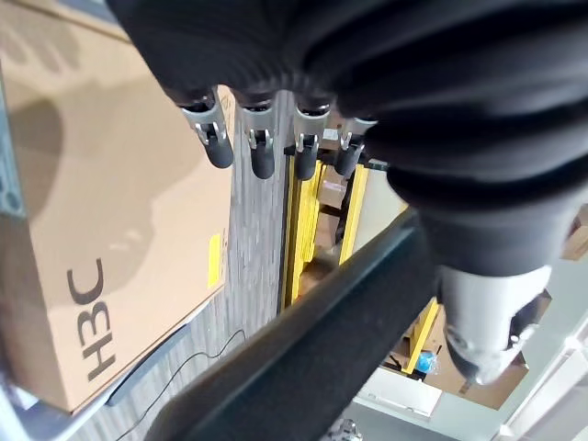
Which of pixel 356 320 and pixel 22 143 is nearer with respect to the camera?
pixel 356 320

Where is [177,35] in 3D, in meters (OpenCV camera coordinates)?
(-0.028, -0.047, 0.067)

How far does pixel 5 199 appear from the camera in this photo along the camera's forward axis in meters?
0.240

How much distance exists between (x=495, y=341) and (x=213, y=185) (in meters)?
0.464

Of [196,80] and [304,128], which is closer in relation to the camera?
[196,80]

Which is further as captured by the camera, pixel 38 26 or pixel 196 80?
pixel 38 26

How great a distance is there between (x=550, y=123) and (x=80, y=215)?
34.6 centimetres

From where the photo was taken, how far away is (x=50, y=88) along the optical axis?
0.770 feet

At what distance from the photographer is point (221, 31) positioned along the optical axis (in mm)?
63

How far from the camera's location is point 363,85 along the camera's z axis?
6.1cm

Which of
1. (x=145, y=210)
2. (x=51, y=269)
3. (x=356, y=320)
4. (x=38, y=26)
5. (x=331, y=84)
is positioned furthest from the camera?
(x=145, y=210)

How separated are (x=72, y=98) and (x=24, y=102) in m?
0.038

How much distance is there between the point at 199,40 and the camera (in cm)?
6.8

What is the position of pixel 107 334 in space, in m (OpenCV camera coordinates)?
(-0.234, 0.119, 0.350)

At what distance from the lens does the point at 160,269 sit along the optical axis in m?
0.409

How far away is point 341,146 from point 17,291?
1.101ft

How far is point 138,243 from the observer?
0.354 meters

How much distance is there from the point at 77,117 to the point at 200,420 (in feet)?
0.953

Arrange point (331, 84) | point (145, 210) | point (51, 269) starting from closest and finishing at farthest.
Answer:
point (331, 84) < point (51, 269) < point (145, 210)

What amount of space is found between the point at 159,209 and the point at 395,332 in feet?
1.110

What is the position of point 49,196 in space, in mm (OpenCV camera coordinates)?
(-220, -36, 253)

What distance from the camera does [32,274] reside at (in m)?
0.262

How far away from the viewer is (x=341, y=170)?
0.165 m
